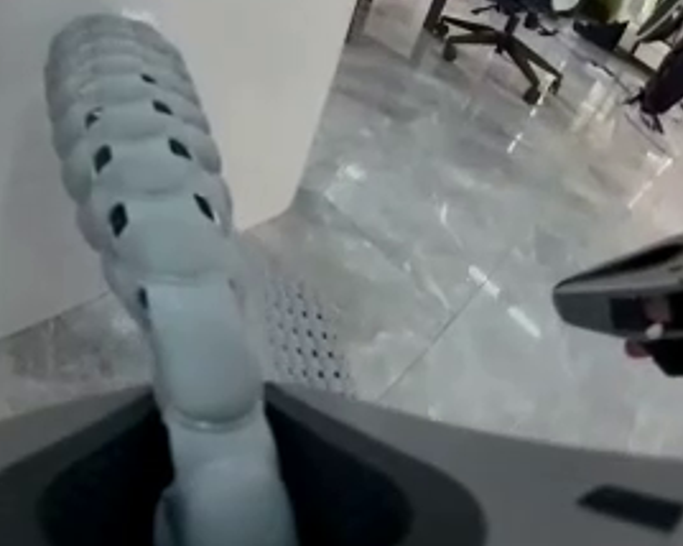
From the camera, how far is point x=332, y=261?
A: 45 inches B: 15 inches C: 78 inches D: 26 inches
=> D
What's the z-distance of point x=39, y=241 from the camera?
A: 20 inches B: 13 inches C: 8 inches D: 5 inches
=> B
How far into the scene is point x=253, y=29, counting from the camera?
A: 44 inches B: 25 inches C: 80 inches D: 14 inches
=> D
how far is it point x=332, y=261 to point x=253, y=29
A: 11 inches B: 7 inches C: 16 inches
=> C
